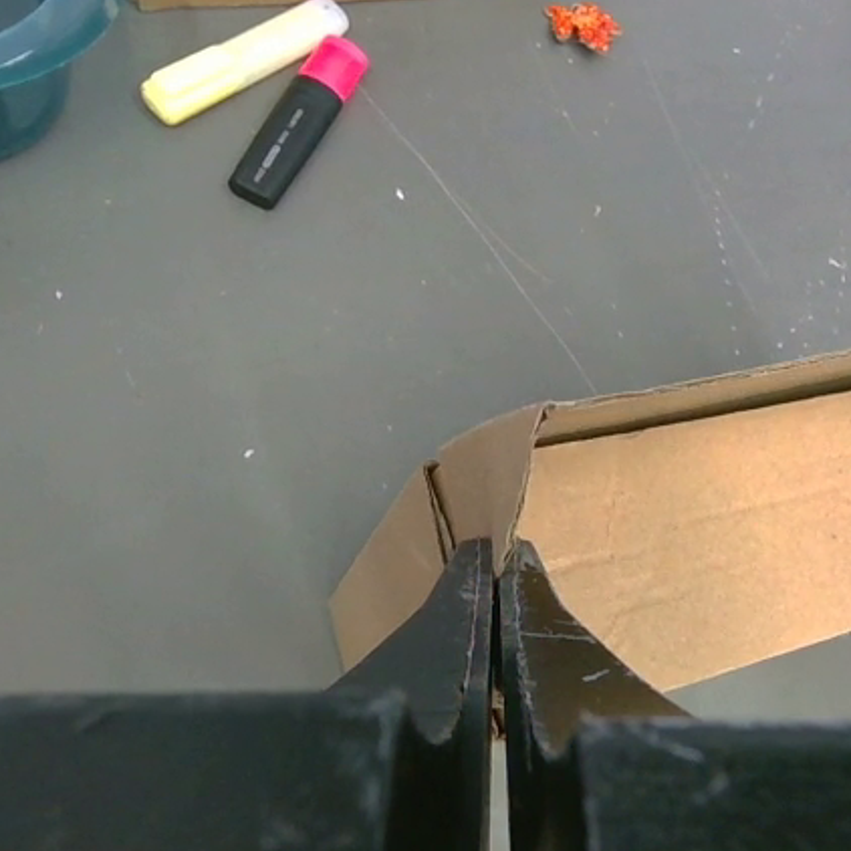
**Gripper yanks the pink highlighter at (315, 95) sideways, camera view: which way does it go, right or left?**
right

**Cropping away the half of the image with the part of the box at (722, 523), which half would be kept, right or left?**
left

